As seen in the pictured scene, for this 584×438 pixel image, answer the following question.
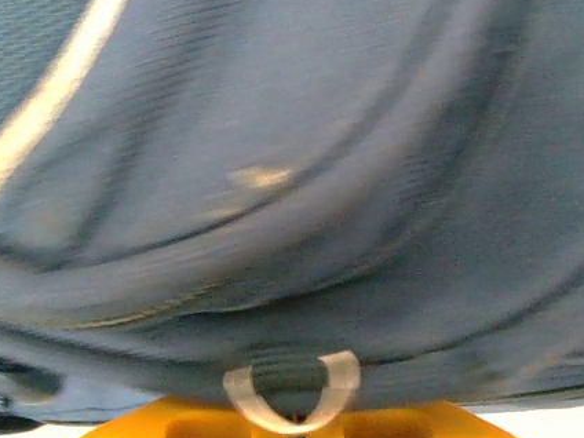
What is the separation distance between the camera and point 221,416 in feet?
0.242

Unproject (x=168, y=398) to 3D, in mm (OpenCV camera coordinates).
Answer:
(-17, 24, 75)

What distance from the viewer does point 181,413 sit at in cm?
7.3

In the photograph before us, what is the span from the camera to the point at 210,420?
7.4cm

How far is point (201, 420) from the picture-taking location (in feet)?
0.241

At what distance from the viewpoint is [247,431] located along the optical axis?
0.072 meters

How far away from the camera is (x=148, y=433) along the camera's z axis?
2.67 inches

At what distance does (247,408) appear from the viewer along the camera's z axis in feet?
0.239

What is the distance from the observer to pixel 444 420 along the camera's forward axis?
7.0cm

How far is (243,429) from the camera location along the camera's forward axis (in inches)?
2.87

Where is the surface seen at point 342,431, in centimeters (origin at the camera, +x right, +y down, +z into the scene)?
(0.6, 2.7, 7.0)
